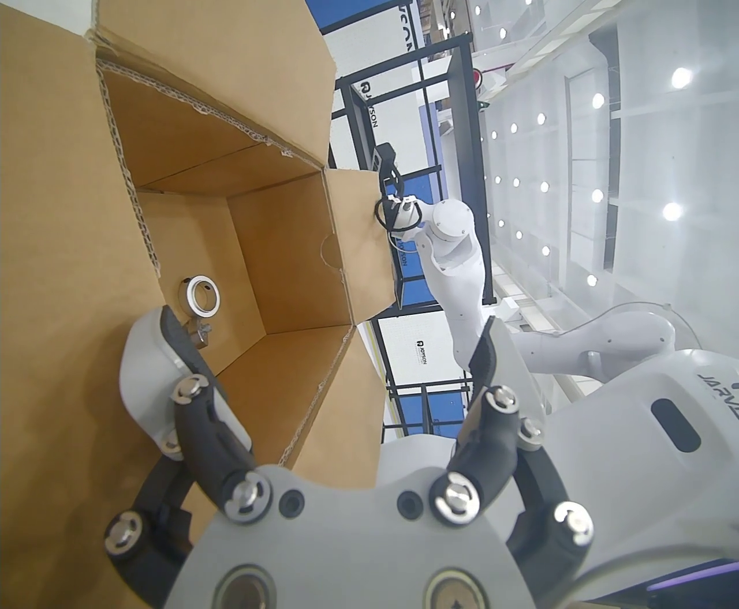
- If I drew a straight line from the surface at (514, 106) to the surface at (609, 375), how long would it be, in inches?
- approx 237.5 inches
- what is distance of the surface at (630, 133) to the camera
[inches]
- About 123.4 inches from the camera.
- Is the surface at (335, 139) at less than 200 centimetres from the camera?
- No
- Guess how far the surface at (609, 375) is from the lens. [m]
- I'd estimate 0.476 metres.
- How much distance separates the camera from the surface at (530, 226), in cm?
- Around 525.4 centimetres.
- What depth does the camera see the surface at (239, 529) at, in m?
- I'd estimate 0.053 metres.
